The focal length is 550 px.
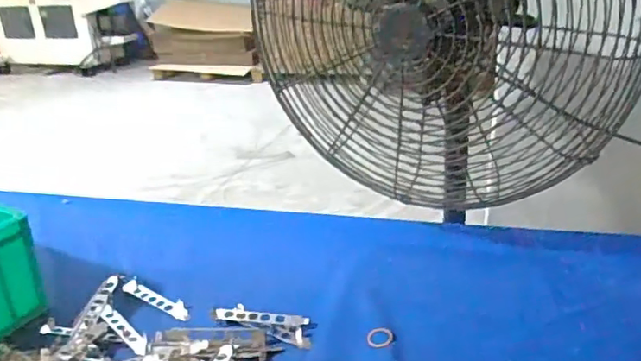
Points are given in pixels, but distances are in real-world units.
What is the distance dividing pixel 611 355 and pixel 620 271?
0.166m

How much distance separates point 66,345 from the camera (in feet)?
2.104

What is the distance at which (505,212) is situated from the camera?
1.194m

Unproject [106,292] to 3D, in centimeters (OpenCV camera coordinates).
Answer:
(-29.5, 15.4, 75.5)

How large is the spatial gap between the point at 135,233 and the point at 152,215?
0.076 m

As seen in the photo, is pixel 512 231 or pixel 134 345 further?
pixel 512 231

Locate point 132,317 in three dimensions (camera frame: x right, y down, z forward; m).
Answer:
(-0.245, 0.178, 0.712)

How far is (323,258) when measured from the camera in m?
0.826

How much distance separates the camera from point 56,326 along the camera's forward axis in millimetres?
684

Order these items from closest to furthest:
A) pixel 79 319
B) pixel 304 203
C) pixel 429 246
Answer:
pixel 79 319 < pixel 429 246 < pixel 304 203

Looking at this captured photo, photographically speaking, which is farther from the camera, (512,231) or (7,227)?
(512,231)

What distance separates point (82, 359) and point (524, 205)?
2.990 feet

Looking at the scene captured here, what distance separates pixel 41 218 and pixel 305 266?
52.3 centimetres

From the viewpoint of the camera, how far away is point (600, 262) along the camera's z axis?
0.753 metres

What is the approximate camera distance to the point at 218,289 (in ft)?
2.479

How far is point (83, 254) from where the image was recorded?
2.855ft

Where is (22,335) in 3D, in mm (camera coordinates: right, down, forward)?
(-355, 184, 651)

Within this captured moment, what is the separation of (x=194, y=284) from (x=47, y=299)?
7.71 inches

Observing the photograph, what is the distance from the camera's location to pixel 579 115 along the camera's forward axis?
0.671 metres

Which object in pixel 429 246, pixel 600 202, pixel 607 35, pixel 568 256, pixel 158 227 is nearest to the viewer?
pixel 607 35

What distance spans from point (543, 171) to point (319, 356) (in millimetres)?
377

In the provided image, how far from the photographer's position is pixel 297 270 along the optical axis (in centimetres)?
79.7

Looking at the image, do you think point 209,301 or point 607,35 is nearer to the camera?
point 607,35
